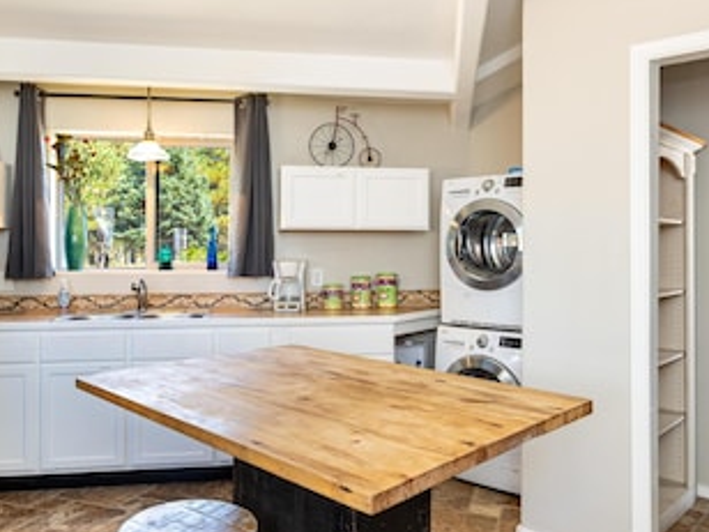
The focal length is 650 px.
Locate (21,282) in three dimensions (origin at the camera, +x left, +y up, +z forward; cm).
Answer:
(213, -10, 398)

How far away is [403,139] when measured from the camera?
4.64 m

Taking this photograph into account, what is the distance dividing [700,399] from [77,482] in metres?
3.41

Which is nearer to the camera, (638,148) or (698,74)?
(638,148)

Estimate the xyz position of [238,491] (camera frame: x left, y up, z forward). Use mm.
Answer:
(389, -739, 2124)

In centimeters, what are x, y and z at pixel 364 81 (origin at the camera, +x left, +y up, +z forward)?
(-5, 115, 398)

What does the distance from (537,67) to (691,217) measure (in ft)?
3.72

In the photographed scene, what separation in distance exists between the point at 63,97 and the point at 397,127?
2271mm

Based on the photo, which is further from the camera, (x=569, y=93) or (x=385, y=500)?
(x=569, y=93)

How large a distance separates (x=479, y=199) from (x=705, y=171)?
117 centimetres

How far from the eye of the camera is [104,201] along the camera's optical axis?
4.31 meters

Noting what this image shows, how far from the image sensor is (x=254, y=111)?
13.8ft

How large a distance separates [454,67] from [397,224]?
1.05 meters

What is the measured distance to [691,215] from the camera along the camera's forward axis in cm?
332

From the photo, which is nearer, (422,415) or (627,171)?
(422,415)

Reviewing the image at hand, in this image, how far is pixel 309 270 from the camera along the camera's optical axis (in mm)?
4472

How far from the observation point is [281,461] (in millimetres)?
1422

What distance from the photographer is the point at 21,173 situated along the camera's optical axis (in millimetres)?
3840

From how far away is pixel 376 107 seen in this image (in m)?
4.58

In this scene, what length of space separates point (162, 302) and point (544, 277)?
2.47 meters

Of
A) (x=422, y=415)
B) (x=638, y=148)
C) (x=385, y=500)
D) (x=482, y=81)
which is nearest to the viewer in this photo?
(x=385, y=500)

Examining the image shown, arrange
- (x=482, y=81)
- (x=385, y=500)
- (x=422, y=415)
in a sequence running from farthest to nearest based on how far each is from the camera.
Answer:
1. (x=482, y=81)
2. (x=422, y=415)
3. (x=385, y=500)

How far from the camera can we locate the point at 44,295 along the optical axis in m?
4.02
